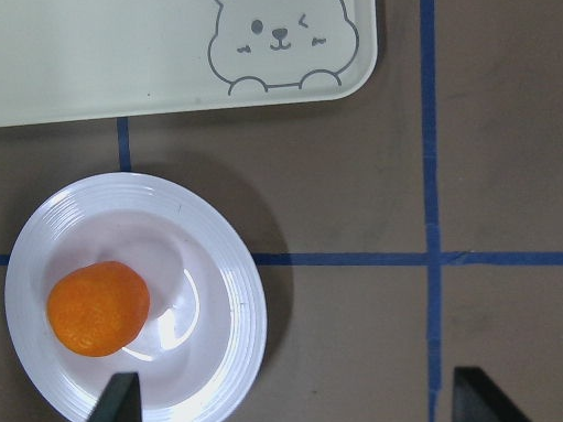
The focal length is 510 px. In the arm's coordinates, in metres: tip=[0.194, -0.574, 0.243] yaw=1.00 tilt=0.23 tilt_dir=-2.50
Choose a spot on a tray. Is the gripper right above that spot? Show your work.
Tray: pixel (53, 26)
Where the gripper would land: (339, 259)
Gap right in the picture ≈ -0.232 m
Gap up in the picture ≈ 0.195 m
Picture right, in the arm's axes = (cos(yaw), sin(yaw)) = (cos(1.00), sin(1.00)) = (0.540, 0.841)
Picture up, in the arm's axes = (-sin(yaw), cos(yaw)) = (-0.841, 0.540)
Move = gap right * picture right + gap up * picture up = -0.232 * (0.540, 0.841) + 0.195 * (-0.841, 0.540) = (-0.289, -0.090) m
Target = tip + move = (0.194, -0.574) + (-0.289, -0.090) = (-0.095, -0.664) m
Length of the move = sqrt((-0.289)^2 + (-0.090)^2) = 0.303 m
Lined up (within 0.02 m)? 0.303 >= 0.02, so no
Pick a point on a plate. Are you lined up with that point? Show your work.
Plate: pixel (195, 354)
Where the gripper would land: (339, 259)
Gap right in the picture ≈ -0.120 m
Gap up in the picture ≈ -0.080 m
Picture right, in the arm's axes = (cos(yaw), sin(yaw)) = (cos(1.00), sin(1.00)) = (0.540, 0.841)
Picture up, in the arm's axes = (-sin(yaw), cos(yaw)) = (-0.841, 0.540)
Move = gap right * picture right + gap up * picture up = -0.120 * (0.540, 0.841) + (-0.080) * (-0.841, 0.540) = (0.002, -0.144) m
Target = tip + move = (0.194, -0.574) + (0.002, -0.144) = (0.196, -0.718) m
Length of the move = sqrt(0.002^2 + (-0.144)^2) = 0.144 m
Lined up (within 0.02 m)? 0.144 >= 0.02, so no
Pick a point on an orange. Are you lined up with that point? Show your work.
Orange: pixel (100, 302)
Where the gripper would land: (339, 259)
Gap right in the picture ≈ -0.170 m
Gap up in the picture ≈ -0.024 m
Picture right, in the arm's axes = (cos(yaw), sin(yaw)) = (cos(1.00), sin(1.00)) = (0.540, 0.841)
Picture up, in the arm's axes = (-sin(yaw), cos(yaw)) = (-0.841, 0.540)
Move = gap right * picture right + gap up * picture up = -0.170 * (0.540, 0.841) + (-0.024) * (-0.841, 0.540) = (-0.072, -0.156) m
Target = tip + move = (0.194, -0.574) + (-0.072, -0.156) = (0.122, -0.730) m
Length of the move = sqrt((-0.072)^2 + (-0.156)^2) = 0.172 m
Lined up (within 0.02 m)? 0.172 >= 0.02, so no
